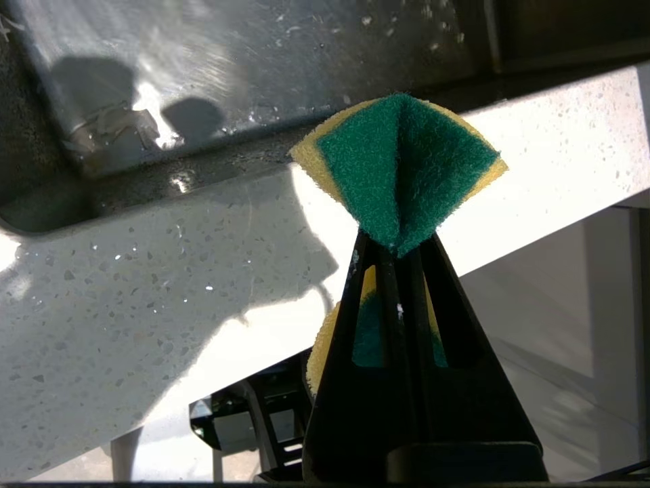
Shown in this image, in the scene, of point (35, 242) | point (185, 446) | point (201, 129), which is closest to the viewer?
point (35, 242)

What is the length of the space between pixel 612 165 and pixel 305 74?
29.1 centimetres

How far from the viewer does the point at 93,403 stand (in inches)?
8.02

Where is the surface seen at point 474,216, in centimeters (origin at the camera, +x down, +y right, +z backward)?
(-1.8, 9.6, -27.3)

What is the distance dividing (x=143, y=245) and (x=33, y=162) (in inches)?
5.04

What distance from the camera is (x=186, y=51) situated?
0.396 metres

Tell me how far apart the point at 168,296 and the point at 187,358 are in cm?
3.3

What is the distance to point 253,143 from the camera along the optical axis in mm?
403

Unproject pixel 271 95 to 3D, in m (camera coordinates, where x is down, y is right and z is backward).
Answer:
(-0.144, -0.052, -0.431)

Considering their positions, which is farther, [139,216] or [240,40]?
[240,40]

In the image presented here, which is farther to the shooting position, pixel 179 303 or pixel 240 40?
pixel 240 40

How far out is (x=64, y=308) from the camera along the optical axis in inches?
7.64

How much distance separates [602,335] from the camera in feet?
1.727

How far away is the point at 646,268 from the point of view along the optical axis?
1.438 ft

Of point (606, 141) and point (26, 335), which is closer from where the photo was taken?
point (26, 335)

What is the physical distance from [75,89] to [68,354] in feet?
0.842

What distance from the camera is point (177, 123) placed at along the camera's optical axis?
1.313ft

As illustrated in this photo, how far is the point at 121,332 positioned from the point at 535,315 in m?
0.599

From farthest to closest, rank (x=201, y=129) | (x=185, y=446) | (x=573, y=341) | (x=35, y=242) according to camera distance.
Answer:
(x=185, y=446) > (x=573, y=341) > (x=201, y=129) > (x=35, y=242)

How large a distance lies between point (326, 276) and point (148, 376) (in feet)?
0.328

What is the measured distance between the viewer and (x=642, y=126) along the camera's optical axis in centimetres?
32.4

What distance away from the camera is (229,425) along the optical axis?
0.955m

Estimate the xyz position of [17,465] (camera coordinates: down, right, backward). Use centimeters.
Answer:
(9.6, -13.3, -19.5)
